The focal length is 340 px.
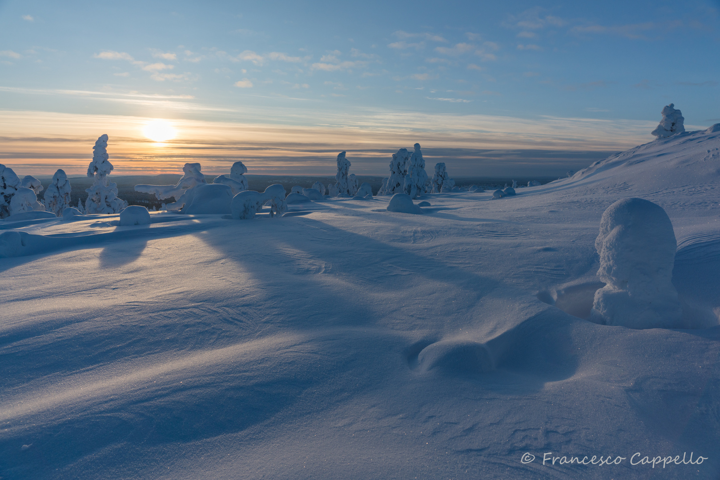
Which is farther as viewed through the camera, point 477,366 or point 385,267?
point 385,267

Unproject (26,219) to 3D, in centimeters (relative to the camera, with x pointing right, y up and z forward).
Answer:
(-1464, 91, 1484)

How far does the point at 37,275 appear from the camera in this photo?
598 centimetres

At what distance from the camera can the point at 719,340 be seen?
301 cm

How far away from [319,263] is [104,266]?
4205mm

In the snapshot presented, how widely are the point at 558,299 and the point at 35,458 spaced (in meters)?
5.03

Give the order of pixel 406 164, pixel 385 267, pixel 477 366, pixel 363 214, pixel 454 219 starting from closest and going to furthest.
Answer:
1. pixel 477 366
2. pixel 385 267
3. pixel 454 219
4. pixel 363 214
5. pixel 406 164

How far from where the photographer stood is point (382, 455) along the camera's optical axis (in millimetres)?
2117

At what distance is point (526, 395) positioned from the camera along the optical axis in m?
2.66

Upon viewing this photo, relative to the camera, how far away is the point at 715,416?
7.64 feet

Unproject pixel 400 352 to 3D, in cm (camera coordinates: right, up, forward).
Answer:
(40, -109, 329)

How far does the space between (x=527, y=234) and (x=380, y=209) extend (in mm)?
9764

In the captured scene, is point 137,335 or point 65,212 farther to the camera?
point 65,212

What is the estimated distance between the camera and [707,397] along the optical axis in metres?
2.45

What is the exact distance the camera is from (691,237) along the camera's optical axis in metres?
4.89

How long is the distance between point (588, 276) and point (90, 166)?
117 ft

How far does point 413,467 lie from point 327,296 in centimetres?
270

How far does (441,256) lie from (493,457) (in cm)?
415

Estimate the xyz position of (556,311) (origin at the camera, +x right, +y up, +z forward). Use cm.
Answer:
(216, -79, 373)

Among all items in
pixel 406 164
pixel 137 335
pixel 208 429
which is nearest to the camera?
pixel 208 429

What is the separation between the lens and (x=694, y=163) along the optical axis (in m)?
12.2

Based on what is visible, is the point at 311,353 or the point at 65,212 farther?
the point at 65,212

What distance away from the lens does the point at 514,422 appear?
7.80ft
